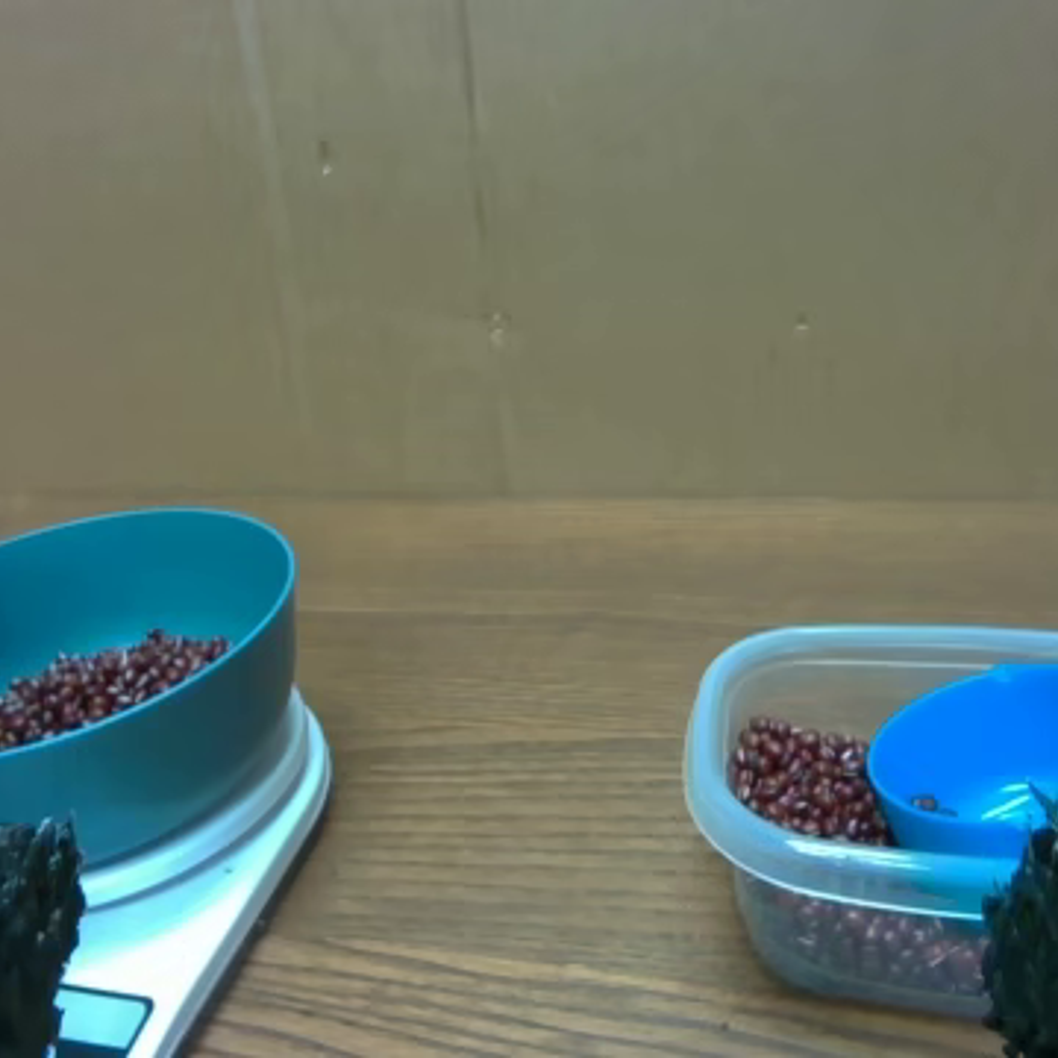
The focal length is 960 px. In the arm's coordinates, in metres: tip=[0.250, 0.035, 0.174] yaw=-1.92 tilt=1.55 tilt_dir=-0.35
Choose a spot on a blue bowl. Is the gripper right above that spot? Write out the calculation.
Blue bowl: at (104, 577)
Going straight down, the gripper lands: below the image
Offset right in the image ≈ -0.202 m
Offset up in the image ≈ 0.287 m
Image right, in the arm's axes = (cos(yaw), sin(yaw)) = (cos(-1.92), sin(-1.92)) = (-0.342, -0.940)
Image up, in the arm's axes = (-sin(yaw), cos(yaw)) = (0.940, -0.342)
Move = offset right * image right + offset up * image up = -0.202 * (-0.342, -0.940) + 0.287 * (0.940, -0.342) = (0.339, 0.092) m
New position = tip + move = (0.250, 0.035) + (0.339, 0.092) = (0.589, 0.127) m
Distance to move = sqrt(0.339^2 + 0.092^2) = 0.351 m
Lined up (within 0.02 m)? 0.351 >= 0.02, so no
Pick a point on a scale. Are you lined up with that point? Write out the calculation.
Scale: at (183, 897)
Going straight down, the gripper lands: below the image
Offset right in the image ≈ -0.134 m
Offset up in the image ≈ 0.158 m
Image right, in the arm's axes = (cos(yaw), sin(yaw)) = (cos(-1.92), sin(-1.92)) = (-0.342, -0.940)
Image up, in the arm's axes = (-sin(yaw), cos(yaw)) = (0.940, -0.342)
Move = offset right * image right + offset up * image up = -0.134 * (-0.342, -0.940) + 0.158 * (0.940, -0.342) = (0.194, 0.072) m
New position = tip + move = (0.250, 0.035) + (0.194, 0.072) = (0.444, 0.107) m
Distance to move = sqrt(0.194^2 + 0.072^2) = 0.207 m
Lined up (within 0.02 m)? 0.207 >= 0.02, so no
